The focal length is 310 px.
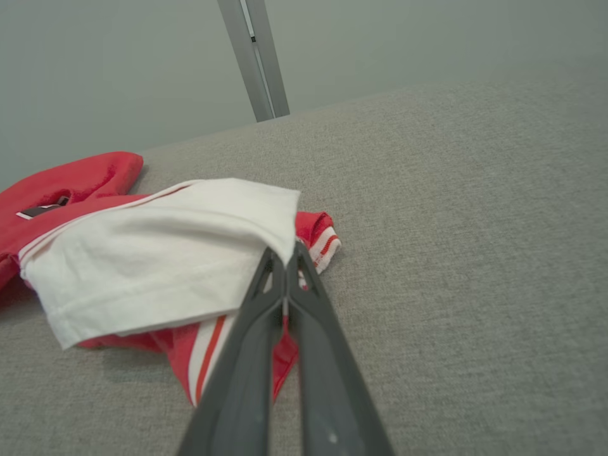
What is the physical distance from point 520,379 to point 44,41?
80.2 centimetres

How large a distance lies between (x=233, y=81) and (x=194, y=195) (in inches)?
21.99

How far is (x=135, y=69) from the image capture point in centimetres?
56.8

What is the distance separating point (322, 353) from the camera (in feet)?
0.22

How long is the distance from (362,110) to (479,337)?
24.7 cm

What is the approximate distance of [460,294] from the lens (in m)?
0.15

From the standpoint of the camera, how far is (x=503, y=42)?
1.888 ft

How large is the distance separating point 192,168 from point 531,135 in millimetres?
271

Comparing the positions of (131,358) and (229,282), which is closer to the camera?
(229,282)

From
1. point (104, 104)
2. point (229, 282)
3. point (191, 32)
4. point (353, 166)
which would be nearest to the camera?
point (229, 282)

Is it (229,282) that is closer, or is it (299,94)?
(229,282)

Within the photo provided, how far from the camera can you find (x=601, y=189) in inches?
7.10

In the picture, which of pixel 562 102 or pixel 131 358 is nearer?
pixel 131 358

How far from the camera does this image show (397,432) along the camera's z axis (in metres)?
0.12

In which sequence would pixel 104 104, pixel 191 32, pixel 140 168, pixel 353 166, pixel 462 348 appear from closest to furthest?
pixel 462 348 → pixel 353 166 → pixel 140 168 → pixel 191 32 → pixel 104 104

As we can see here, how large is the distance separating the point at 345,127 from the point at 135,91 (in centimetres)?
52.2

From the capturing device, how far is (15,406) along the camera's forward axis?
143 mm

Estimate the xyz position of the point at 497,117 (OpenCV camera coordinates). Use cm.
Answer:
(15.0, -8.6, 25.3)

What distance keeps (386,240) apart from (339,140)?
0.13m

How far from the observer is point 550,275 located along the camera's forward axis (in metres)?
0.15

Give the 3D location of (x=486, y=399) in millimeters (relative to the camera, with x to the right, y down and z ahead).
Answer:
(67, 63, 119)

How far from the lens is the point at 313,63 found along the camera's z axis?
59.2 centimetres

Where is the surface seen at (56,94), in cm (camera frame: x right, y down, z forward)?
(-51.1, -27.7, 58.6)
